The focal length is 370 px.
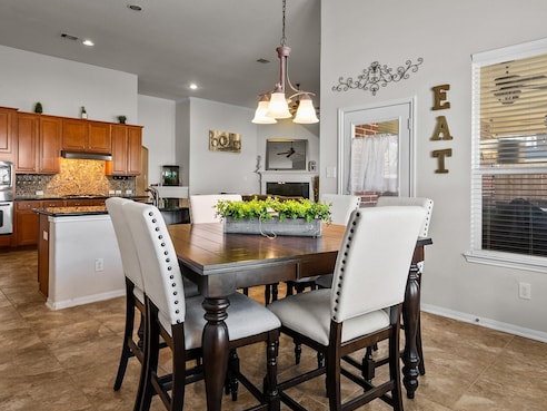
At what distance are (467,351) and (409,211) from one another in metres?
1.63

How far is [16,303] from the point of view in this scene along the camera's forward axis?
141 inches

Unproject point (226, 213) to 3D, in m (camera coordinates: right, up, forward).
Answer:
(-0.28, -0.04, 2.17)

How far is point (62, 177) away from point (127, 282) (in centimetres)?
569

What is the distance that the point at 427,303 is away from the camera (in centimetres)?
340

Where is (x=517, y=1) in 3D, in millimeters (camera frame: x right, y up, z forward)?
(1896, 1580, 2734)

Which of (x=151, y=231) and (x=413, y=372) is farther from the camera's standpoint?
(x=413, y=372)

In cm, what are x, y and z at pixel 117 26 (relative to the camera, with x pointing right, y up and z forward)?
(-224, 257, 521)

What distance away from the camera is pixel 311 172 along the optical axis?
10.4m

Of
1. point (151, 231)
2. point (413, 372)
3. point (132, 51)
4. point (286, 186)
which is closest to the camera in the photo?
point (151, 231)

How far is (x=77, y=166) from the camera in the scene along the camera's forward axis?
698 centimetres

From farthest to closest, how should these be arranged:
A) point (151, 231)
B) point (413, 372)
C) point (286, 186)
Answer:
1. point (286, 186)
2. point (413, 372)
3. point (151, 231)

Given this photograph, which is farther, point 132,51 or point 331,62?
point 132,51

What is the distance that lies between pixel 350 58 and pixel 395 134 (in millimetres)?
1002

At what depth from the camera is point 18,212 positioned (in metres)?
6.02

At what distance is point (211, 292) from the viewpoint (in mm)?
1407

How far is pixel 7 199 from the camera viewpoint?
19.3ft

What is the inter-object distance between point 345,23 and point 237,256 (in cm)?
335

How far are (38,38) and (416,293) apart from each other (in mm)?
6565

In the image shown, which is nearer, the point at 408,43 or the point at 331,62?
the point at 408,43

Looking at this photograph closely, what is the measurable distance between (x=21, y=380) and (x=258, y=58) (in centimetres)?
570

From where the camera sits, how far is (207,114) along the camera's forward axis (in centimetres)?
949

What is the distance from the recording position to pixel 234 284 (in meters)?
1.46
